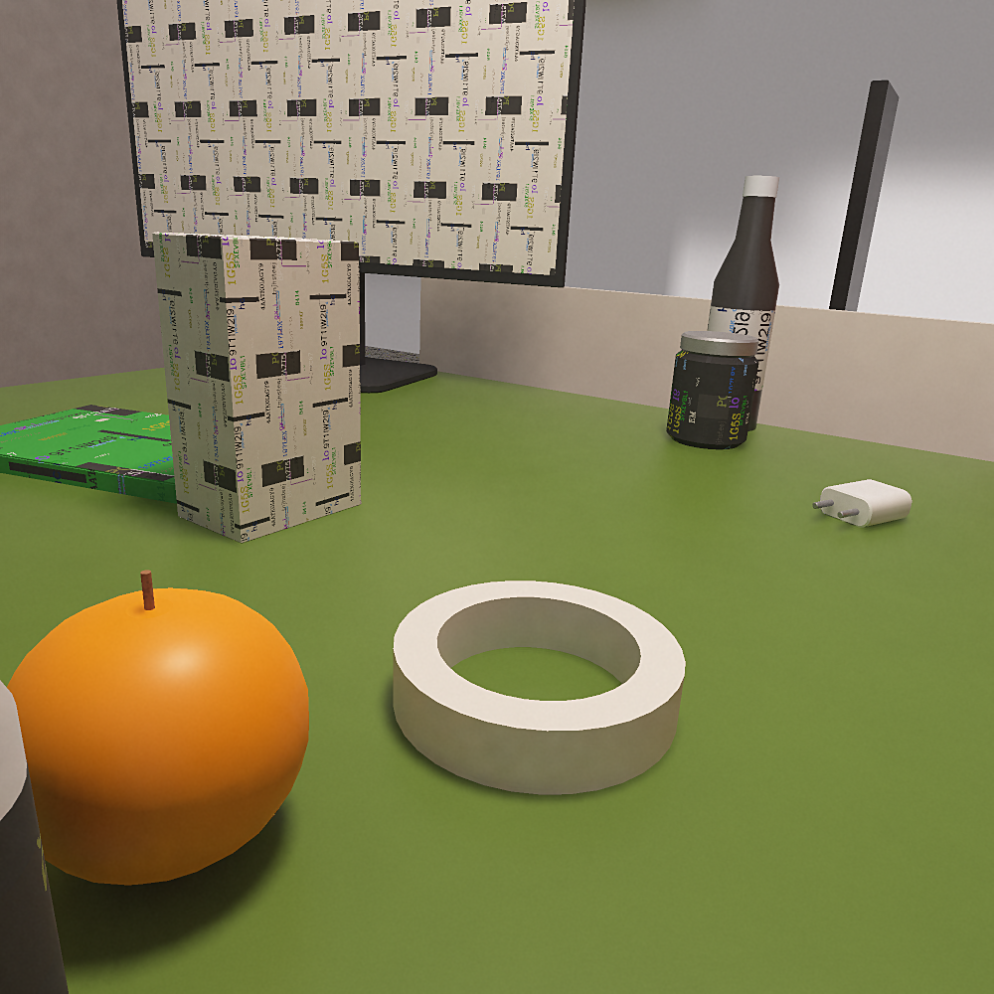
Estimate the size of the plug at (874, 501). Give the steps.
Actual size: about 5.6 cm
Endpoints: (822, 511), (909, 495)
Apparent size = sqrt((909 - 822)^2 + (511 - 495)^2) = 88 px
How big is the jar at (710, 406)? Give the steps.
Actual size: about 9.9 cm
Endpoints: (706, 448), (720, 332)
Apparent size = sqrt((720 - 706)^2 + (448 - 332)^2) = 117 px
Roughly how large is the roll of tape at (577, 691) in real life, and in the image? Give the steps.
Actual size: about 9.9 cm
Endpoints: (393, 673), (680, 702)
Apparent size = sqrt((680 - 393)^2 + (702 - 673)^2) = 288 px
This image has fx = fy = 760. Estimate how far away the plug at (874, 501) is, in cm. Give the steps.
Distance = focal length * actual size / apparent size = 760 * 5.6 / 88 = 48.4 cm
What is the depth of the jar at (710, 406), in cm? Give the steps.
Distance = focal length * actual size / apparent size = 760 * 9.9 / 117 = 64.3 cm
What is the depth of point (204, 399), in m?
0.407
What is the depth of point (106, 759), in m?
0.169
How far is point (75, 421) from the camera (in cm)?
59.8
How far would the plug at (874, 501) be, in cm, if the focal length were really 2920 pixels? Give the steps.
Distance = focal length * actual size / apparent size = 2920 * 5.6 / 88 = 185.8 cm
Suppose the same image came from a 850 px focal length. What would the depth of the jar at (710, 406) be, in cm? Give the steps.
Distance = focal length * actual size / apparent size = 850 * 9.9 / 117 = 71.9 cm
